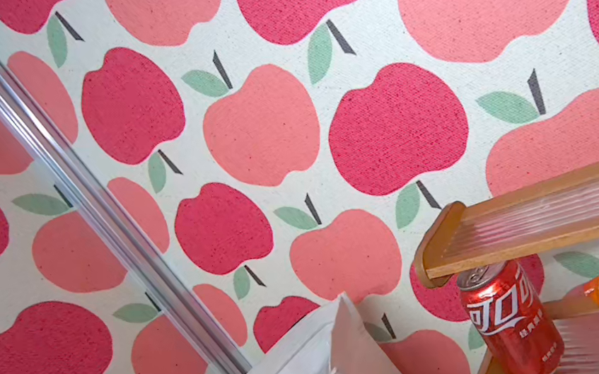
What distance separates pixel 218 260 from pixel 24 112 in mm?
349

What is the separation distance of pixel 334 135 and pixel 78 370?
501mm

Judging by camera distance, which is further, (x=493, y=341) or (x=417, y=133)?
(x=417, y=133)

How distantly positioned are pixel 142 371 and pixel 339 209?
42.2 centimetres

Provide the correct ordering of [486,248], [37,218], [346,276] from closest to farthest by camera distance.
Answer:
1. [486,248]
2. [346,276]
3. [37,218]

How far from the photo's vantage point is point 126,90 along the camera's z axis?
768mm

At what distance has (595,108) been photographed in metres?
0.442

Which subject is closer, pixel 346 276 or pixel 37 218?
pixel 346 276

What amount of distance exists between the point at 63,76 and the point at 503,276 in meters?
0.698

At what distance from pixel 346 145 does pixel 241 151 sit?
0.163 meters

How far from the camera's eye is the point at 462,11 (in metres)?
0.481

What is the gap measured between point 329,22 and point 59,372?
592 mm

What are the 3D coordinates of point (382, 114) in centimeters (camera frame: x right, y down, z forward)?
(10.4, -8.3, 57.7)

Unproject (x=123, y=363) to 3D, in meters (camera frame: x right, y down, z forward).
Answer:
(-0.260, 0.260, 0.821)

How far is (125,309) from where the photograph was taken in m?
0.857

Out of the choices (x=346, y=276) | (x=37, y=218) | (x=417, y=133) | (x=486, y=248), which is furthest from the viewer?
(x=37, y=218)

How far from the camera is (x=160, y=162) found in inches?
31.35

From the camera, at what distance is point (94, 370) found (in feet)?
2.597

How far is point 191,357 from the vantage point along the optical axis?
89.0 cm

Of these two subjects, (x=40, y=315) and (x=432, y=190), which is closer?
(x=432, y=190)

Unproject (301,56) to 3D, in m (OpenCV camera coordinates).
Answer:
(0.010, -0.146, 0.602)

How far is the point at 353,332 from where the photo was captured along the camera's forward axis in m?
0.525

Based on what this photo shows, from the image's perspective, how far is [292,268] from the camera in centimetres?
75.6
